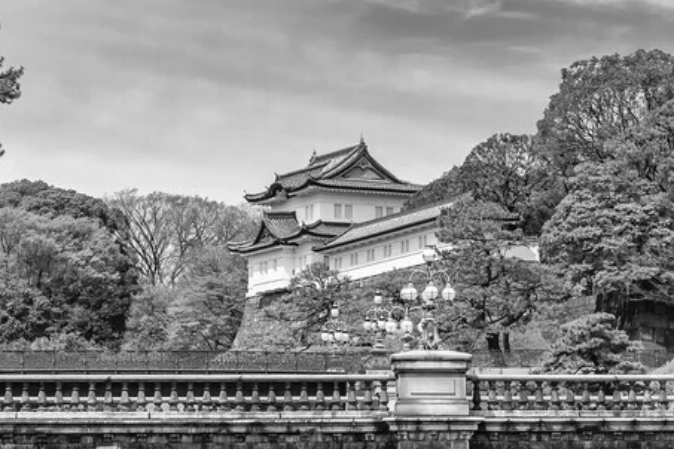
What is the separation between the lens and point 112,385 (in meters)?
43.9

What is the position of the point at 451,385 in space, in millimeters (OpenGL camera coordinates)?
(2628, -3702, -42808)

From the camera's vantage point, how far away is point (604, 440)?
43327 millimetres

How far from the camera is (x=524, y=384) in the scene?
44318 millimetres

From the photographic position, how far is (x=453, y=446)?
42516 mm

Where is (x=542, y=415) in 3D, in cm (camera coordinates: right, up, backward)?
(472, -440, -4284)

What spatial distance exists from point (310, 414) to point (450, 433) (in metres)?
3.23

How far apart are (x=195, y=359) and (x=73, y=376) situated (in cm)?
3642

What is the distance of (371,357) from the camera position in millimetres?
68953

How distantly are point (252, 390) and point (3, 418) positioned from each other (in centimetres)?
580

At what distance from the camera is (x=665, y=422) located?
43.3 metres

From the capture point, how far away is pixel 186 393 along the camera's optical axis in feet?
144

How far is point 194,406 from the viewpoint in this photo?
43.1 m

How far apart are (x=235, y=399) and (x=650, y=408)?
9.91 m

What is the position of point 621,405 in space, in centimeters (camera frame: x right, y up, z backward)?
(672, -427, -4401)

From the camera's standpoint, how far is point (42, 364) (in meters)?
72.3
